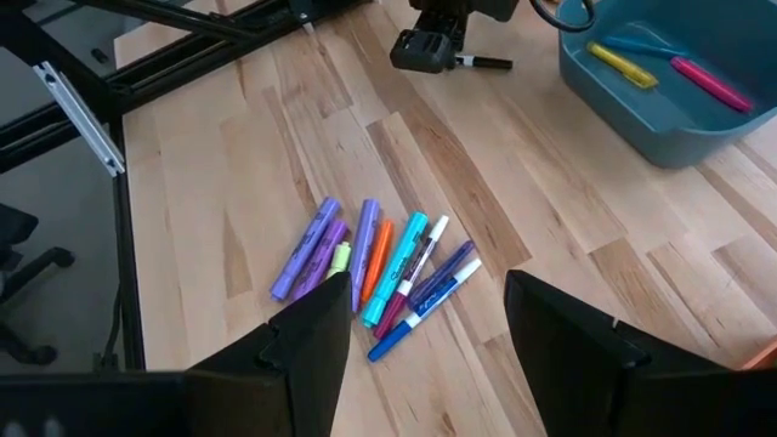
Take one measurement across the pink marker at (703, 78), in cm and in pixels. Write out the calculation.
Actual span ≈ 8.9 cm
Opposite edges: (673, 58), (749, 110)
Span in pixels = √((749 − 673)² + (110 − 58)²) = 92 px
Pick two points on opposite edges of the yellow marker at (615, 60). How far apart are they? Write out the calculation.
Actual span ≈ 8.7 cm
Opposite edges: (588, 43), (653, 86)
Span in pixels = √((653 − 588)² + (86 − 43)²) = 78 px
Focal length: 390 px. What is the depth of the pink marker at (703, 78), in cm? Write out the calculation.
Depth = focal length × actual span / span in pixels = 390 × 8.9 / 92 = 37.7 cm
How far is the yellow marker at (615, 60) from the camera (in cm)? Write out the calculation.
Depth = focal length × actual span / span in pixels = 390 × 8.7 / 78 = 43.5 cm
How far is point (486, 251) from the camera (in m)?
0.38
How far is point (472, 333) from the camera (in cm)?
35.5
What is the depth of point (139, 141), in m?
0.55
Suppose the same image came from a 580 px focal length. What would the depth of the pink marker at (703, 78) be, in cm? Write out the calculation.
Depth = focal length × actual span / span in pixels = 580 × 8.9 / 92 = 56.1 cm
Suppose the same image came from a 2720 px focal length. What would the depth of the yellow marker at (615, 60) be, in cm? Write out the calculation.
Depth = focal length × actual span / span in pixels = 2720 × 8.7 / 78 = 303.4 cm
